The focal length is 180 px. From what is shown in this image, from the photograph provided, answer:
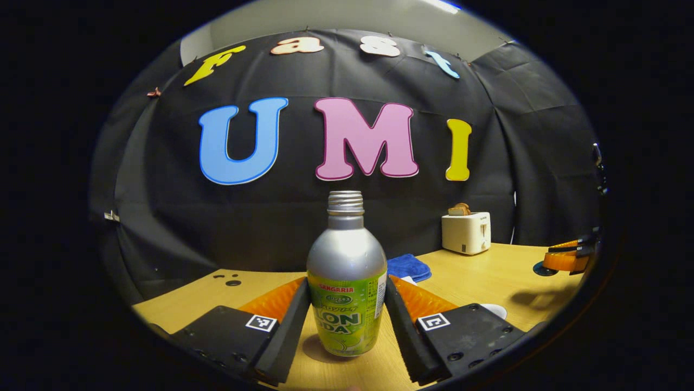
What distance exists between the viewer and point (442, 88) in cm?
48.5

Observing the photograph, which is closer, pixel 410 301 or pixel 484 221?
pixel 410 301

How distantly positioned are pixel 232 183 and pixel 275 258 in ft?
0.839

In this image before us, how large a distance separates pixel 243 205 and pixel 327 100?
41.3cm

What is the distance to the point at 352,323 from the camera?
0.090 m

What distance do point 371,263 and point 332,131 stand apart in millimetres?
424

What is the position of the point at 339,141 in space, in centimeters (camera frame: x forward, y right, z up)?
(43.7, -2.2, 17.1)

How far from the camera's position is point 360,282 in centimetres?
8.9

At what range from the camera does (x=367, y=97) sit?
1.494 feet

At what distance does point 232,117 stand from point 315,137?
275mm

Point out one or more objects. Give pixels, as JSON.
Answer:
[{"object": "water bottle", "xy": [347, 277]}]

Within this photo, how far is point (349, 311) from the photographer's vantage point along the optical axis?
0.089 m

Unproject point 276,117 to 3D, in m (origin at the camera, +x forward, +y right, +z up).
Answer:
(0.402, -0.197, 0.255)

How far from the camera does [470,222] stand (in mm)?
378

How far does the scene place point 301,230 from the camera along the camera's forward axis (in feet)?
1.413

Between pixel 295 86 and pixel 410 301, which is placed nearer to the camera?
pixel 410 301

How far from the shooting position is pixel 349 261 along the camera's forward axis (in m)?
0.093

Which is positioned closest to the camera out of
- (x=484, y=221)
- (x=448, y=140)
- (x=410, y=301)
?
(x=410, y=301)
